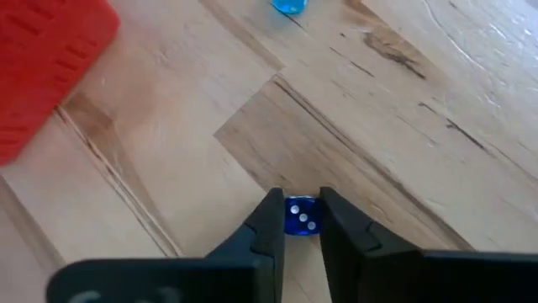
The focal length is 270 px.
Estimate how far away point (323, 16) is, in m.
0.12
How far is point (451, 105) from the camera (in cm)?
10.7
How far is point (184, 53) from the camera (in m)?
0.12
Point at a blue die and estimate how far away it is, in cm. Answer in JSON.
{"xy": [303, 205], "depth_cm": 10.3}
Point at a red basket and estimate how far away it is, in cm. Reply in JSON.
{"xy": [56, 32], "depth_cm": 10.0}
